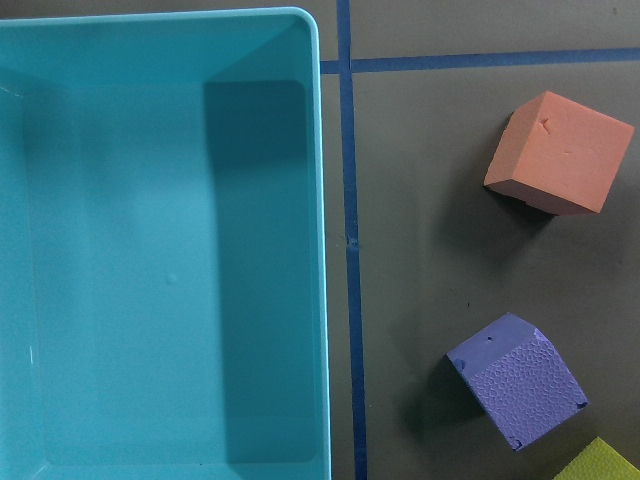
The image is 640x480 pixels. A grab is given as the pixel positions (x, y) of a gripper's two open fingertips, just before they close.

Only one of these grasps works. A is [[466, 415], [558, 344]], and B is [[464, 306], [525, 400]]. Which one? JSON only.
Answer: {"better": "A", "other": "finger_hits_object"}

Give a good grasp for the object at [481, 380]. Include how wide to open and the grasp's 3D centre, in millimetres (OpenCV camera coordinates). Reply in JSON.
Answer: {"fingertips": [[463, 409], [557, 344]], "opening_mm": 83, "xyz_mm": [137, 97, 337]}

